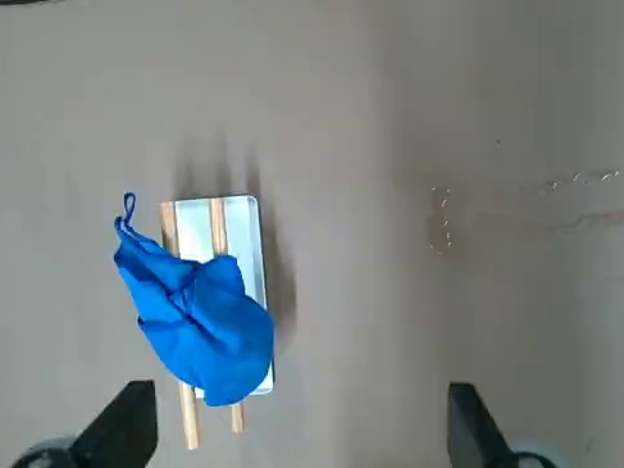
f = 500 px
**Question:** Advance the TCP 20 cm along its approach direction: would it remain short of the blue rag? True or false?
**Answer:** true

**Question:** Align with the blue rag: left or right?
**Answer:** left

